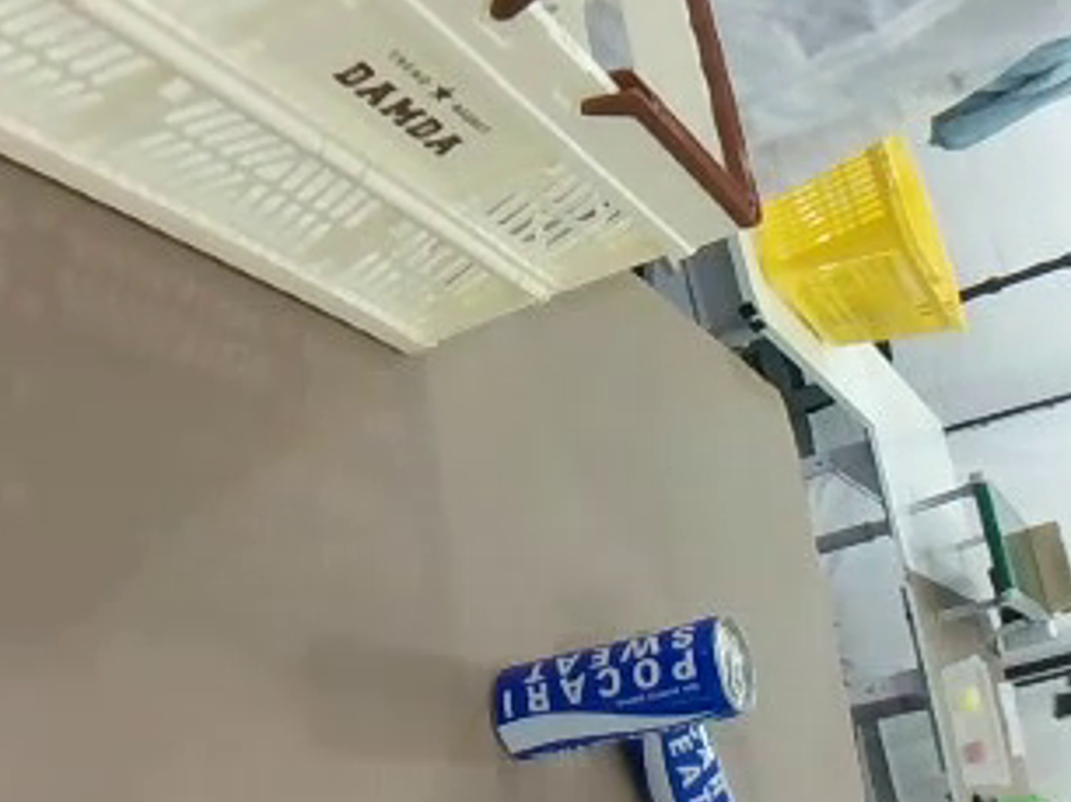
| longest extent of the can located at [673, 677] | 0.137 m |
| distance from camera to the can located at [673, 677] | 0.617 m |
| the can located at [673, 677] breadth | 0.048 m |
